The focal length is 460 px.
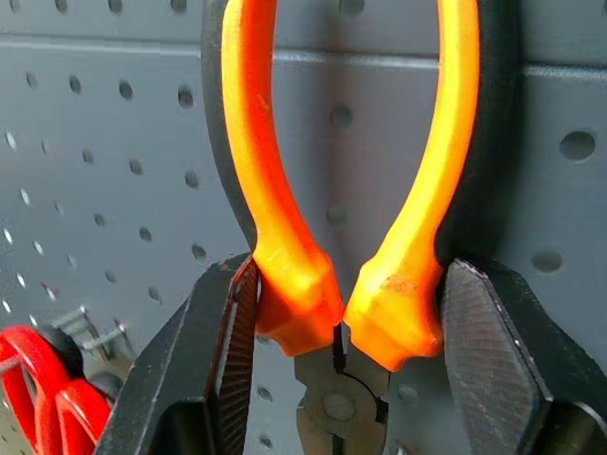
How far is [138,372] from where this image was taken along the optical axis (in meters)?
0.066

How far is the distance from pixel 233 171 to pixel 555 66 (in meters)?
0.060

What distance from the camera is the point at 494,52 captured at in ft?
0.243

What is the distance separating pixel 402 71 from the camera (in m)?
0.091

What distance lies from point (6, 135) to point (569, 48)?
0.188 meters

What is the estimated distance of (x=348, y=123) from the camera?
0.100 metres

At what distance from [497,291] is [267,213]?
43 mm

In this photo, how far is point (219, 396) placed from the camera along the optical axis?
61 millimetres

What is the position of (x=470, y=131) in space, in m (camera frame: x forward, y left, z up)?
(0.077, -0.028, 0.016)

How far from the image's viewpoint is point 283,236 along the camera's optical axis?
88 millimetres

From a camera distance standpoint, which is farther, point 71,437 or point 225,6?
point 71,437

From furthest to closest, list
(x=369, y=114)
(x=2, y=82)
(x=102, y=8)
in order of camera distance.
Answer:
(x=2, y=82)
(x=102, y=8)
(x=369, y=114)

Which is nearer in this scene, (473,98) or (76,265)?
(473,98)

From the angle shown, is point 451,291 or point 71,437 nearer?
point 451,291

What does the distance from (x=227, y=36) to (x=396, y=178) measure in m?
0.045

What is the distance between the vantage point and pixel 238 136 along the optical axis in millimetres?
83

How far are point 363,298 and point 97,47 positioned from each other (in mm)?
108

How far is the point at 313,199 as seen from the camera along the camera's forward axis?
11.2 centimetres

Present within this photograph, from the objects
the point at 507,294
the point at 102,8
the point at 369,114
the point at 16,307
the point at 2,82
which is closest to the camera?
the point at 507,294

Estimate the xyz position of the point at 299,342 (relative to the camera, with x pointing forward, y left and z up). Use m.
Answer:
(0.096, 0.001, -0.025)

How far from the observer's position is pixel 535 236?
0.293ft

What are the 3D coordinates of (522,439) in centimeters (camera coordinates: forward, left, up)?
(6.1, -3.0, -2.9)

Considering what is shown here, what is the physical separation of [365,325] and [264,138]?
0.041m
